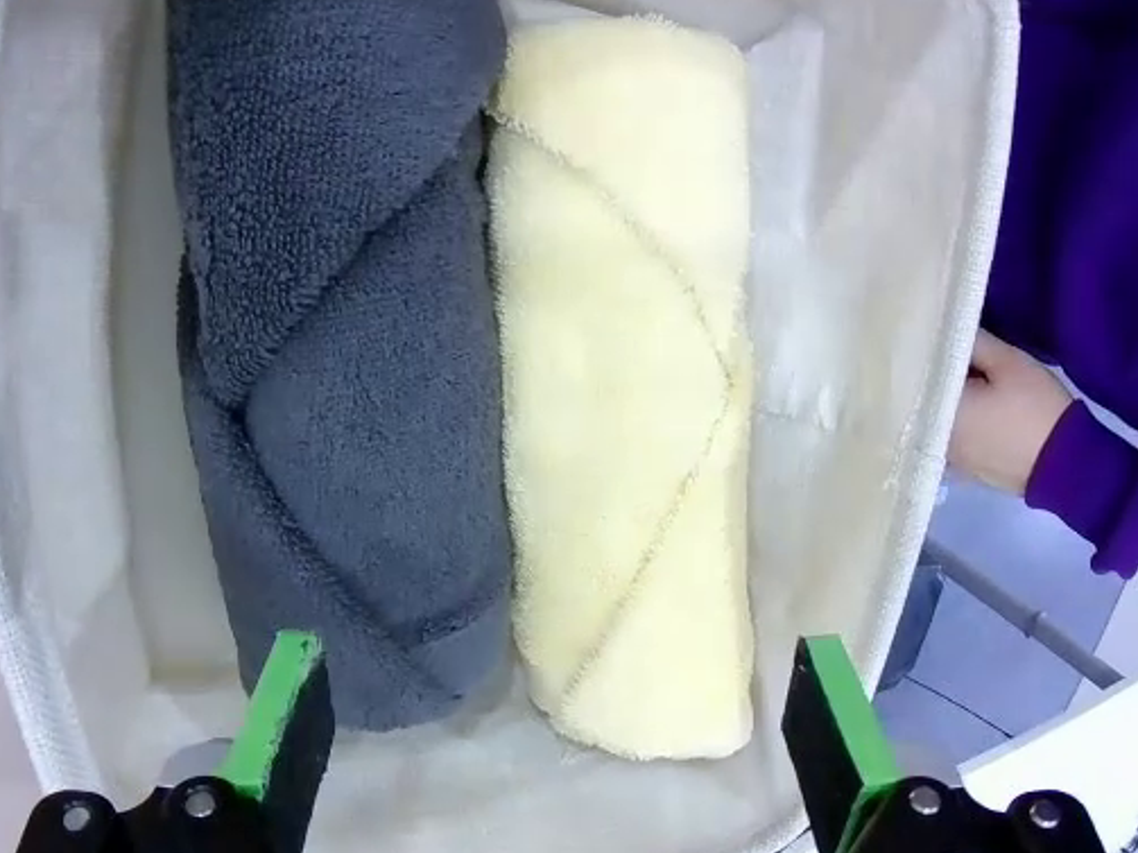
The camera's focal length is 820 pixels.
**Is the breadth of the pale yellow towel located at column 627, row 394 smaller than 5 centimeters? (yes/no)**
No

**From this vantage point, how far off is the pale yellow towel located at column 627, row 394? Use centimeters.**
21.8

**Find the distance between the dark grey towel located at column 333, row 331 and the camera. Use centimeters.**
17.4

